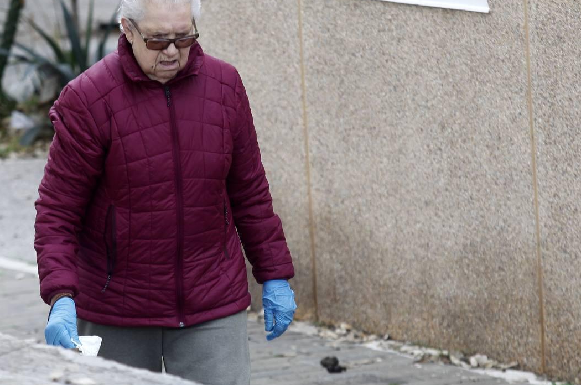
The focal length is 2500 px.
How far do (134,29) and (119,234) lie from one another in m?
0.69

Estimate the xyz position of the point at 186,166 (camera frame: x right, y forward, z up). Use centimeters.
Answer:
(-32, 765, 8)

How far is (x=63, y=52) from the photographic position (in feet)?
82.5

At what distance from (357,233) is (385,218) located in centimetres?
36

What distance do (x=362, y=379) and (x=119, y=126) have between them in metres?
4.35

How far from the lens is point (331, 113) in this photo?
507 inches

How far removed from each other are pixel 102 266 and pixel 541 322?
3.69m

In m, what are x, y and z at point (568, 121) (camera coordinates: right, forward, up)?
(1.18, 10.55, 0.30)

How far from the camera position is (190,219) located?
773 centimetres

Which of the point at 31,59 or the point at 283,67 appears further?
the point at 31,59

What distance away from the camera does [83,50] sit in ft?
77.5

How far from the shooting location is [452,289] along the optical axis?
12.0 meters

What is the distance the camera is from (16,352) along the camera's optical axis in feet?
22.7

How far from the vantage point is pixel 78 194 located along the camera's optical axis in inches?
302

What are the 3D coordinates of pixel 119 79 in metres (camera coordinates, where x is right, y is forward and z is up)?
(-0.52, 7.62, 0.35)

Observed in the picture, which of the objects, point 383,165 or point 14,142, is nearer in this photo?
point 383,165

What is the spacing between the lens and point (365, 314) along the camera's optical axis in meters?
12.9

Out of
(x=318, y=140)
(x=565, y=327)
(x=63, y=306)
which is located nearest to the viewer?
(x=63, y=306)

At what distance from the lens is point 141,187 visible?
7.61m

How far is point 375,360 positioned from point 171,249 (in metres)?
4.55

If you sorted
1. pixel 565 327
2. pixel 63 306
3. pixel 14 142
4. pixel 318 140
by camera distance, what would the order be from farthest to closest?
pixel 14 142 > pixel 318 140 > pixel 565 327 > pixel 63 306

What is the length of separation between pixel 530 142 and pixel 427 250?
135 cm
